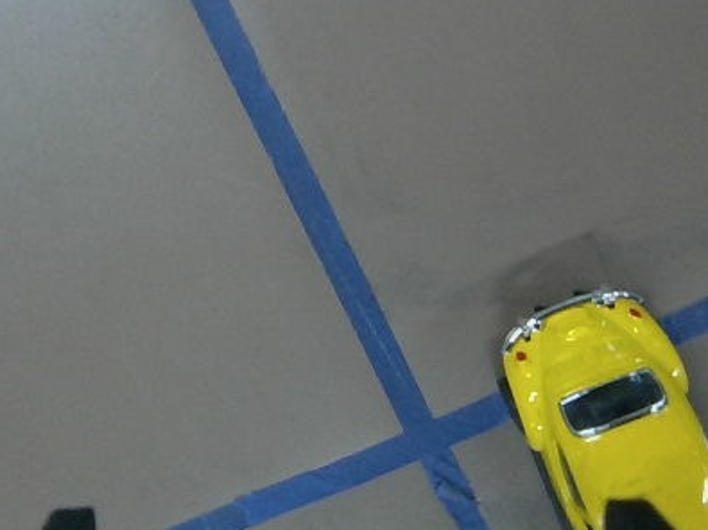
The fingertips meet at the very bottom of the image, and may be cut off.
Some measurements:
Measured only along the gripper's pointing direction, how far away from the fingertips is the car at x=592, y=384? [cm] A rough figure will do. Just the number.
7
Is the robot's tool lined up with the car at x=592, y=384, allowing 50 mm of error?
nope
